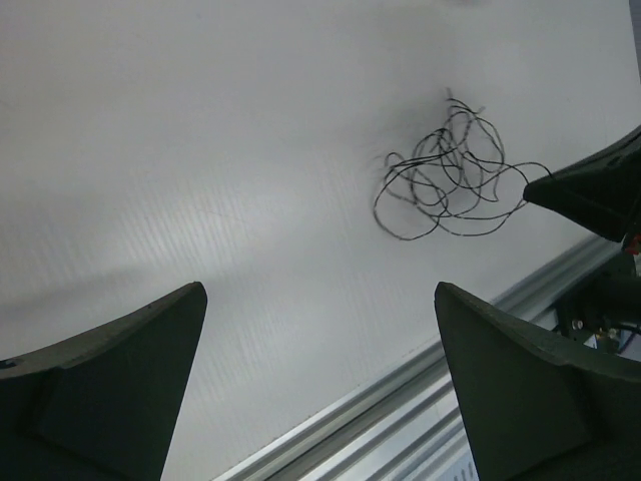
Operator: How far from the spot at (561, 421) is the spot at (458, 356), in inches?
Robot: 2 inches
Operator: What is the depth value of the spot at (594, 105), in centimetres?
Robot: 53 centimetres
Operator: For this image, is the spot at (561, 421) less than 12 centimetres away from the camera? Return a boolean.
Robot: True
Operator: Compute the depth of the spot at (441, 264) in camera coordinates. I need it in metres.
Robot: 0.38 metres
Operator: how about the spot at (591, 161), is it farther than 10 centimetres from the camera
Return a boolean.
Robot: True
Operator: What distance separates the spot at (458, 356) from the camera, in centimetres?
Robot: 13 centimetres
